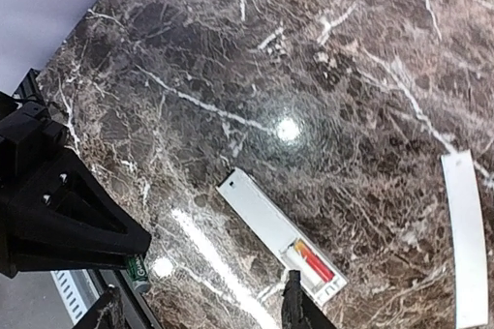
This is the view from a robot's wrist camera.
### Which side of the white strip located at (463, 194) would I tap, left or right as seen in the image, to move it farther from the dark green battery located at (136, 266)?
left

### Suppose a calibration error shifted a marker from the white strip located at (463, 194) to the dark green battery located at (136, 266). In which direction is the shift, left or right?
left

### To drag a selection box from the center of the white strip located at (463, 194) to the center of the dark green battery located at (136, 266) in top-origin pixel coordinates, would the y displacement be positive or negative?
positive

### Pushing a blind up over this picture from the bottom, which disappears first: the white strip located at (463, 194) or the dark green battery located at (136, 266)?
the dark green battery

